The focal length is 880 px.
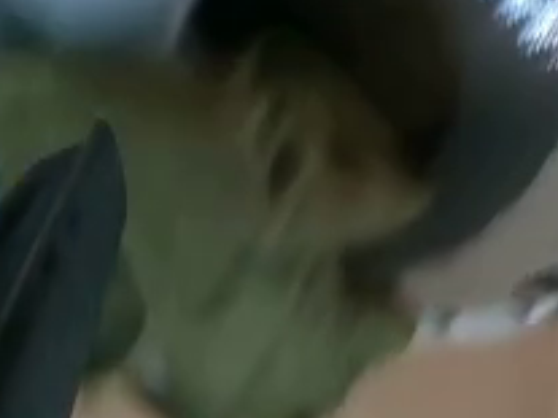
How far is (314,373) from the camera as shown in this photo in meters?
0.32

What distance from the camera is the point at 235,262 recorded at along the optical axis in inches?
11.47

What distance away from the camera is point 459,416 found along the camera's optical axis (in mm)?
872

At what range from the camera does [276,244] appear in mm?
298

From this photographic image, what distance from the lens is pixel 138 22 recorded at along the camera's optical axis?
0.35 m

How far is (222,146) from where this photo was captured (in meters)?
0.29

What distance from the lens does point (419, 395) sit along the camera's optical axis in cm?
85.4

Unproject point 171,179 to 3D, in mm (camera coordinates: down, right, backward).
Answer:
(-9, -32, -283)

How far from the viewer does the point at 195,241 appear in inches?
11.19

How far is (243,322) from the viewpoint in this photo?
301mm

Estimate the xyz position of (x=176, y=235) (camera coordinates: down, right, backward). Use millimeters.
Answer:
(8, -31, -282)

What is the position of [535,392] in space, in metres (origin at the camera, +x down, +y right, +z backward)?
(0.196, 0.276, -0.915)
